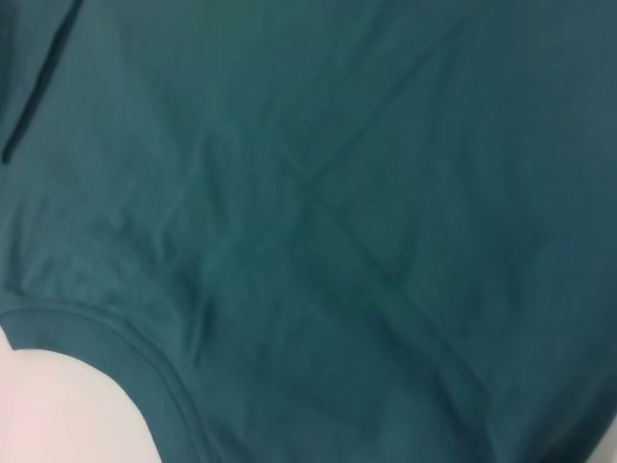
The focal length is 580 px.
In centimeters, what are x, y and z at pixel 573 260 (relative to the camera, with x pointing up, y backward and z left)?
(-0.9, -19.3, -8.5)

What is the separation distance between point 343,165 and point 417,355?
0.084 meters

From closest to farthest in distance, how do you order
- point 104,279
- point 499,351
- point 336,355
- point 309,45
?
point 499,351, point 336,355, point 309,45, point 104,279

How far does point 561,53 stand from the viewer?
20.8 centimetres

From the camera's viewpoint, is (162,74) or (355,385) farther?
(162,74)

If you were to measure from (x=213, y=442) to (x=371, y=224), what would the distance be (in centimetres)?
11.7

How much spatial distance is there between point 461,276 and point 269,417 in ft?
0.323

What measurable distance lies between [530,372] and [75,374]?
231 mm

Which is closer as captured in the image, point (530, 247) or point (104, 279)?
point (530, 247)

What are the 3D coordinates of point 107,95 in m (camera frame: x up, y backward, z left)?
(0.080, -0.337, 0.119)

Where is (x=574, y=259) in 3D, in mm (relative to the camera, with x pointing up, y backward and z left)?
(-8, -192, -85)

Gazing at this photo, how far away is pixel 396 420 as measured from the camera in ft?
0.700

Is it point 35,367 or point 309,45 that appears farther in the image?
point 35,367

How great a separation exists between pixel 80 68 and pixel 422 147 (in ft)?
0.763

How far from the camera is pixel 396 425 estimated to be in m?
0.213

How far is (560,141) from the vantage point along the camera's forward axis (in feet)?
0.664

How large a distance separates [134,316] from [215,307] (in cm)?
5.2

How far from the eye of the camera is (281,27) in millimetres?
279

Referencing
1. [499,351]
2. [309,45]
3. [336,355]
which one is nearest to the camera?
[499,351]

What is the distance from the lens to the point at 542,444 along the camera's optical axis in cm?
18.8

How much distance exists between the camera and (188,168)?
0.960 ft

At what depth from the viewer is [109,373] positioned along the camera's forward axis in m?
0.296

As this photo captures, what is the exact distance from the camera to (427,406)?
209 mm
